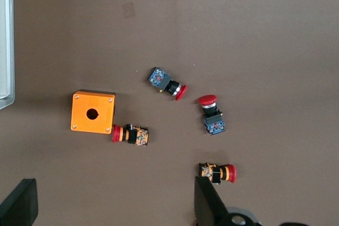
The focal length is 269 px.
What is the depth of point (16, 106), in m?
0.566
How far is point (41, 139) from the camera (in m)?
0.575
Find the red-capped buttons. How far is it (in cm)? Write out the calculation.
Location: (215, 173)
Endpoints: (198, 171), (236, 175)
Size in pixels = sqrt((236 - 198)**2 + (175 - 171)**2) = 38 px
Real size ~ 7.9 cm
Depth = focal length * real size / size in pixels = 269 * 7.9 / 38 = 55.9 cm
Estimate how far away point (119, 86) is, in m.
0.564
